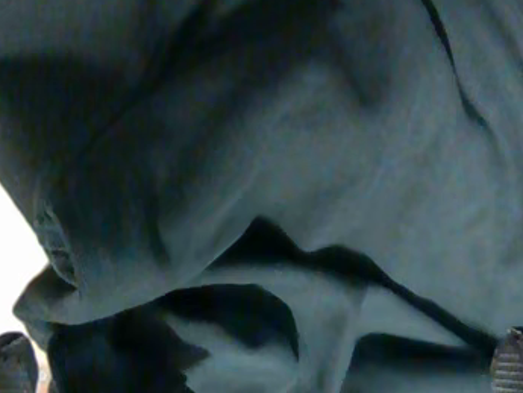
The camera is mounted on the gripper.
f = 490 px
Which way should the end effector shift to line up with the dark fabric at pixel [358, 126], left or right?
a) right
b) left

a

Does the TCP fall short of the dark fabric after 20cm along its heading?
a) No
b) Yes

a

Where is the dark fabric vertically relative to where my hand is pointing, in the wrist camera image in cm? No need to be exact.

1cm up.

